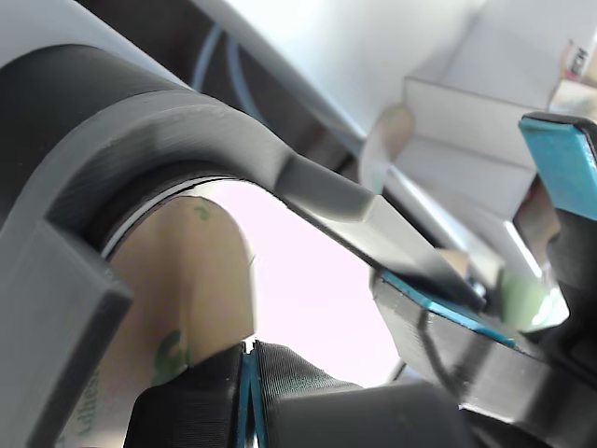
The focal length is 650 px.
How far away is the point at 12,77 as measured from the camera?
0.118m

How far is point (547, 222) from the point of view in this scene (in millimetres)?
340

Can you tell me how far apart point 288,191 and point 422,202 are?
0.251 metres

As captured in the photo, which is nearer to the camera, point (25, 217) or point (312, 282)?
point (25, 217)

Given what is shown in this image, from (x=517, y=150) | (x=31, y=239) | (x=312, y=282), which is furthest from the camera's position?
(x=517, y=150)

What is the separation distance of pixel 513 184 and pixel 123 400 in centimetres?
23.0

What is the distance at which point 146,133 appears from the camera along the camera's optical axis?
0.099 meters

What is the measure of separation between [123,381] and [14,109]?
5.6 cm

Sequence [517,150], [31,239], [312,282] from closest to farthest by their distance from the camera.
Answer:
[31,239]
[312,282]
[517,150]

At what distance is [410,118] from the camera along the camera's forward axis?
315 mm

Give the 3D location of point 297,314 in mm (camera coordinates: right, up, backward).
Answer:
(-3, -17, -143)

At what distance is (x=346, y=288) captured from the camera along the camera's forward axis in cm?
15.4

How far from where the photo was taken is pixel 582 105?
0.278 m

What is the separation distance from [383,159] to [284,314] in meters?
0.193

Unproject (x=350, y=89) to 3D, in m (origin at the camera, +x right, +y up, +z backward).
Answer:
(0.019, 0.067, -0.281)

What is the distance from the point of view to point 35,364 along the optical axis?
0.081 meters

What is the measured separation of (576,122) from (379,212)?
0.062 meters

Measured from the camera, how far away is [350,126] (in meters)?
0.295

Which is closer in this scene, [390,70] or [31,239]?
[31,239]

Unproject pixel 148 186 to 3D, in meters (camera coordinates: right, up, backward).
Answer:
(-0.025, 0.008, -0.100)

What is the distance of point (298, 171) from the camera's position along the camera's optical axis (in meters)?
0.125

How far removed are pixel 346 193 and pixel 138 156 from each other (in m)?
0.040

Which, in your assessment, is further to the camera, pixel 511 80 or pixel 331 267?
pixel 511 80
